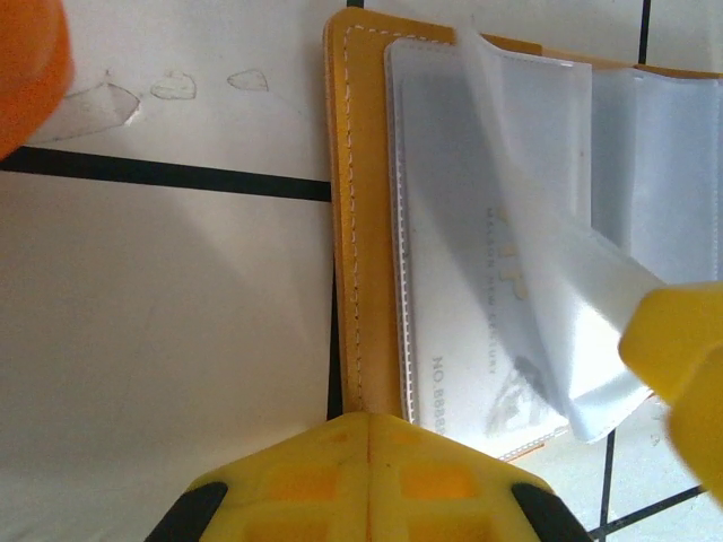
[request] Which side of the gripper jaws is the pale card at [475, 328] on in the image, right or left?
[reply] Right
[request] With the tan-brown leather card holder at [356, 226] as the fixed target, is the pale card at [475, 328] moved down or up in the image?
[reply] Up
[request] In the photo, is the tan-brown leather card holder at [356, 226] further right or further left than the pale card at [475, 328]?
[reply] Left
